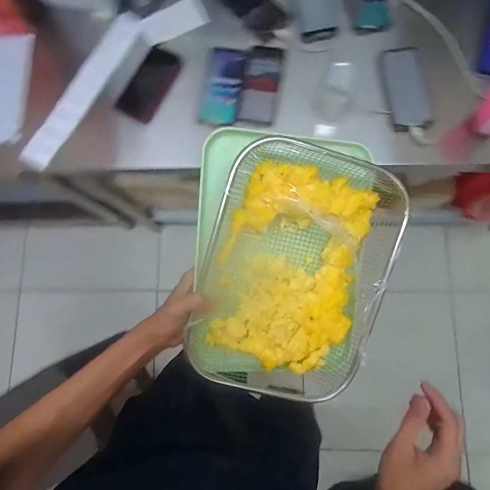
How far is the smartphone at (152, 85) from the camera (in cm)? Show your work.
Edges: (169, 52), (130, 117)
Physical size parallel to the image plane ≈ 16.0 cm
Size in the image = √((169 - 130)² + (117 - 52)²) = 76 px
Focal length ≈ 350 px
Depth = focal length · physical size / size in the image = 350 · 16.0 / 76 = 73.7 cm
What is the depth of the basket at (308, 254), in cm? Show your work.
Edges: (331, 149), (248, 391)
Physical size parallel to the image plane ≈ 31.3 cm
Size in the image = √((331 - 248)² + (391 - 149)²) = 256 px
Depth = focal length · physical size / size in the image = 350 · 31.3 / 256 = 42.8 cm
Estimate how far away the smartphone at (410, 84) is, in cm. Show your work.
Edges: (397, 48), (416, 127)
Physical size parallel to the image plane ≈ 16.1 cm
Size in the image = √((416 - 397)² + (127 - 48)²) = 81 px
Depth = focal length · physical size / size in the image = 350 · 16.1 / 81 = 69.6 cm
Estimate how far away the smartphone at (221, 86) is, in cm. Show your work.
Edges: (229, 48), (215, 125)
Physical size parallel to the image plane ≈ 16.0 cm
Size in the image = √((229 - 215)² + (125 - 48)²) = 78 px
Depth = focal length · physical size / size in the image = 350 · 16.0 / 78 = 71.8 cm
